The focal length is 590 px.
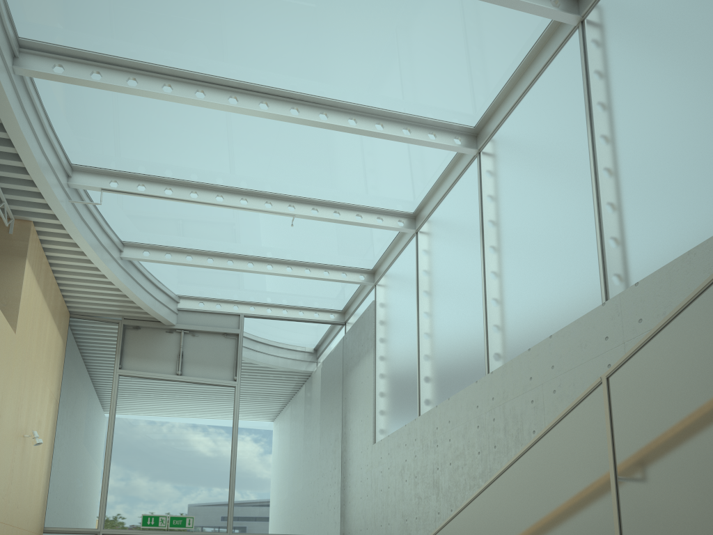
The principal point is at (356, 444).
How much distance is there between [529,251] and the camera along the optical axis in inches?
211

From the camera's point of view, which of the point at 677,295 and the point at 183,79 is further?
the point at 183,79

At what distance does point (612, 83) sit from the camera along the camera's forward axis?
4455mm

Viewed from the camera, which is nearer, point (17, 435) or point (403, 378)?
point (17, 435)

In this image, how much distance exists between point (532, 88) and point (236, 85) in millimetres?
2796

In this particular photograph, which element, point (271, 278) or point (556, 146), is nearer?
point (556, 146)

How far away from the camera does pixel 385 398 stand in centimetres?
879

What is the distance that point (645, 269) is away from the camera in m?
4.00

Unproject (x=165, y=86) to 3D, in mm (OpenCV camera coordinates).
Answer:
(-1826, -3418, 5651)

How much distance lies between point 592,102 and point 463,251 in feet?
7.11

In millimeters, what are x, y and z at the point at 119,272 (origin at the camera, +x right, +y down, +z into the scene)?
(-3384, -2453, 8444)

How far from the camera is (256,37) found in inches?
203

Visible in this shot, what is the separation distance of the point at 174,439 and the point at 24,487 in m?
2.67

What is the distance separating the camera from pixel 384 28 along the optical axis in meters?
5.12

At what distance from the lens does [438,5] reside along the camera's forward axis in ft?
16.2

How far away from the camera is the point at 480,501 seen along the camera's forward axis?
8.96 ft

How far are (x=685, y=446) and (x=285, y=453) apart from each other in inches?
355

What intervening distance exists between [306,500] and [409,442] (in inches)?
128

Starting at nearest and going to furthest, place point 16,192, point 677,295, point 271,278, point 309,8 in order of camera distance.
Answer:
point 677,295, point 309,8, point 16,192, point 271,278

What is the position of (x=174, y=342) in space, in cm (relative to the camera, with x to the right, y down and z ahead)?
(-315, -177, 1025)

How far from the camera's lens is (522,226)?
217 inches

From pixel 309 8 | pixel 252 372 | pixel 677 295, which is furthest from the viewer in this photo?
pixel 252 372

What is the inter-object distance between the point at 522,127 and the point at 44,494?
796cm
